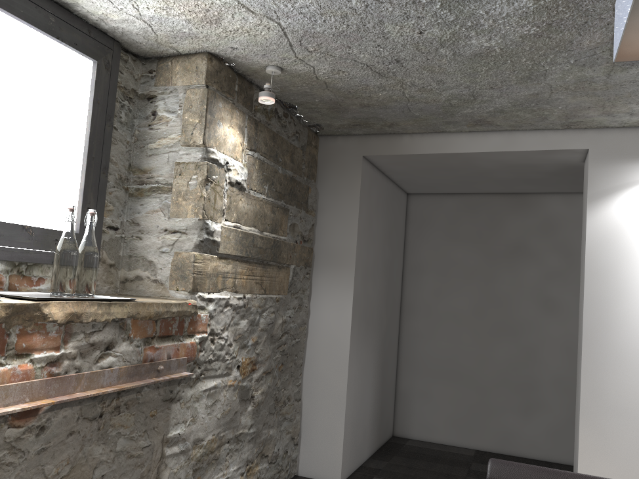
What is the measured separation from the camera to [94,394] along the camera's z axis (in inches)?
70.8

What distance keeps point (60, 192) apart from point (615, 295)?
275cm

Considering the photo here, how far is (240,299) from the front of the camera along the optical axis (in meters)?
2.81

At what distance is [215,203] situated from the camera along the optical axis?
8.41 feet

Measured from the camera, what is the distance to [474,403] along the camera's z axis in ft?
15.0

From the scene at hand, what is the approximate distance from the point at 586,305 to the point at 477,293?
153 centimetres

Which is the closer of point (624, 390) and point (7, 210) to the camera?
point (7, 210)

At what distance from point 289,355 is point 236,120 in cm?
144

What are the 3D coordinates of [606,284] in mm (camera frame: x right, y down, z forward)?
(1528, 238, 3114)

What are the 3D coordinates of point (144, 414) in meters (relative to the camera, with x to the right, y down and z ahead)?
(-0.65, 0.65, 2.15)

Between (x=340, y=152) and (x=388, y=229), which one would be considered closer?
(x=340, y=152)

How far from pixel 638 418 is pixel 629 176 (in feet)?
4.14

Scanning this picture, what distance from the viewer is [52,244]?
2175mm

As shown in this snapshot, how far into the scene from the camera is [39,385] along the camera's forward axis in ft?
5.40

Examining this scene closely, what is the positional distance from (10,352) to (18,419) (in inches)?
7.6

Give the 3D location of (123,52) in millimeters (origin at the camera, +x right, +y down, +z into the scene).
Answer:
(-852, -813, 2522)

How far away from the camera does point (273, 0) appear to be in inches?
79.5

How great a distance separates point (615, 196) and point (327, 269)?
5.52 ft

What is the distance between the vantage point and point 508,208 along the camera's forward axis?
4641 mm

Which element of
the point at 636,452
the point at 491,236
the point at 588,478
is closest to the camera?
the point at 588,478

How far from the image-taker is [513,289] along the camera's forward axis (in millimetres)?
4567

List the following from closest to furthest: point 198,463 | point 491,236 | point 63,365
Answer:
1. point 63,365
2. point 198,463
3. point 491,236

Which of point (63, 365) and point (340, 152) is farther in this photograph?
point (340, 152)
